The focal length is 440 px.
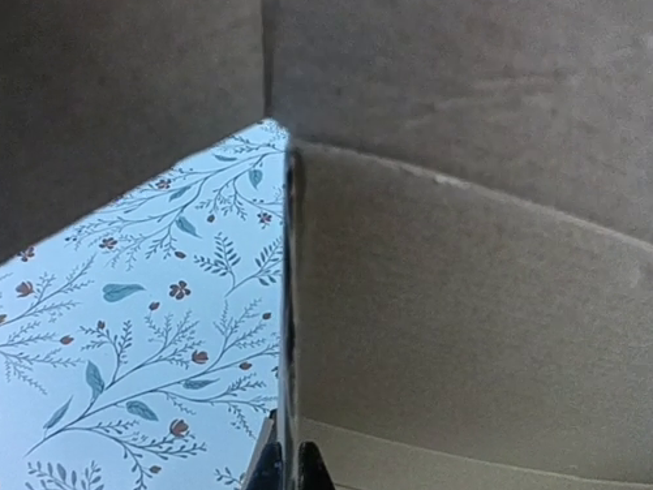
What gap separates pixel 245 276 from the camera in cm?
34.1

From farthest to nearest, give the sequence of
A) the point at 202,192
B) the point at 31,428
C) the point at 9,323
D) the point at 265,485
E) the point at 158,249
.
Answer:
1. the point at 202,192
2. the point at 158,249
3. the point at 9,323
4. the point at 31,428
5. the point at 265,485

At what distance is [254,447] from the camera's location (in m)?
0.247

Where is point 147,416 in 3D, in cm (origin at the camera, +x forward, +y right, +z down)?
(24.5, -10.9, 10.7)

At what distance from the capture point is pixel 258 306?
1.059 ft

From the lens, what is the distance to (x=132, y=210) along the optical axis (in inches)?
14.61

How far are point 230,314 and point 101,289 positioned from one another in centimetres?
10.2

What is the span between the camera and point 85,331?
0.277 meters

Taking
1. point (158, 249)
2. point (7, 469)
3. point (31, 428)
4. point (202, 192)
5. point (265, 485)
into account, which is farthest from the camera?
point (202, 192)

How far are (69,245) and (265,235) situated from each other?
16.9cm

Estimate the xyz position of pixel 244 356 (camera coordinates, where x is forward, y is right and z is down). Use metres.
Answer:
(0.291, -0.055, 0.076)

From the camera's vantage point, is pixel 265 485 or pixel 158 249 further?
pixel 158 249

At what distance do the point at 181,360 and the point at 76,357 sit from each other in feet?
0.245

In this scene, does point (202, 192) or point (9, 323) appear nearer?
point (9, 323)

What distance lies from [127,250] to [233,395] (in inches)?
6.05

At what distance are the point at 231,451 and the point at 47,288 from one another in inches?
7.44

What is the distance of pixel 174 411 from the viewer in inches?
9.93

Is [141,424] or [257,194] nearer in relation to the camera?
[141,424]

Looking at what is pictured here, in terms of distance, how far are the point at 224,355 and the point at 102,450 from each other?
0.104 meters

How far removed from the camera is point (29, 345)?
0.845 feet

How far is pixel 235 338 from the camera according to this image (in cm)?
29.9

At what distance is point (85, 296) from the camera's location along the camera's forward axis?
29.7 centimetres

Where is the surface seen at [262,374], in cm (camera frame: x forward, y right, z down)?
(28.3, -4.1, 8.6)
